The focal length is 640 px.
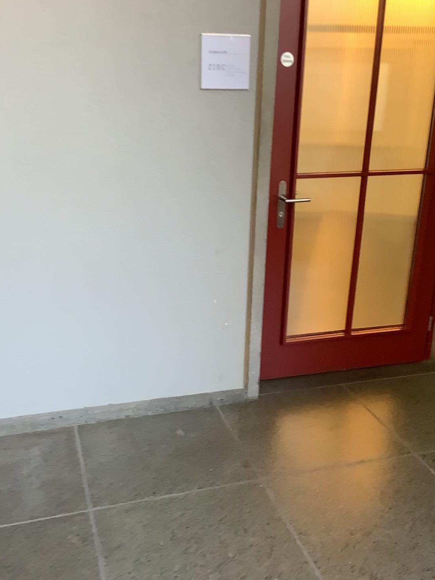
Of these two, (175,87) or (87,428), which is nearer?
(175,87)

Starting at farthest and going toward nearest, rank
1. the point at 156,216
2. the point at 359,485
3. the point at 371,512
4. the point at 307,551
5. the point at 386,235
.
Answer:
the point at 386,235 → the point at 156,216 → the point at 359,485 → the point at 371,512 → the point at 307,551

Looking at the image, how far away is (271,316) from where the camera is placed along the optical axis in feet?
10.9

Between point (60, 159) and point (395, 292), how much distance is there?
1.94 m

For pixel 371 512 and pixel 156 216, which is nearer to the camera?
pixel 371 512

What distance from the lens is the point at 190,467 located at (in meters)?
2.68

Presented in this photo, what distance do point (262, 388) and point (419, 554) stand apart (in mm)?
1284

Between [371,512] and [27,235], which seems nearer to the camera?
[371,512]

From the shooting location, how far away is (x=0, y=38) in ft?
7.89

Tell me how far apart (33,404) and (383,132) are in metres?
2.13

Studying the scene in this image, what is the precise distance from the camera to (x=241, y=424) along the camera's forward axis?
3010mm

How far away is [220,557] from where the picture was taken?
218 cm

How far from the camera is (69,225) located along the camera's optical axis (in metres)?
2.71

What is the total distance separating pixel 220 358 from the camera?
3.15 metres

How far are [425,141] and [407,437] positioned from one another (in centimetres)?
150

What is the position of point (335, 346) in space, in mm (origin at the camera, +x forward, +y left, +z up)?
(3520, -646, -311)

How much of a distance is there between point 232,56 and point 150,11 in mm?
375

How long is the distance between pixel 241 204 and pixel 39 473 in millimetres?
1441

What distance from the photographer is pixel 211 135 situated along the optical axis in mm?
2774

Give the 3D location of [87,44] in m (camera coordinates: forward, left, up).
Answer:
(2.50, 0.50, 0.95)

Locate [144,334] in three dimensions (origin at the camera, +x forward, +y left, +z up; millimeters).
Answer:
(2983, 338, -207)

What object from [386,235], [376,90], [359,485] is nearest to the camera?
[359,485]

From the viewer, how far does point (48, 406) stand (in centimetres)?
294
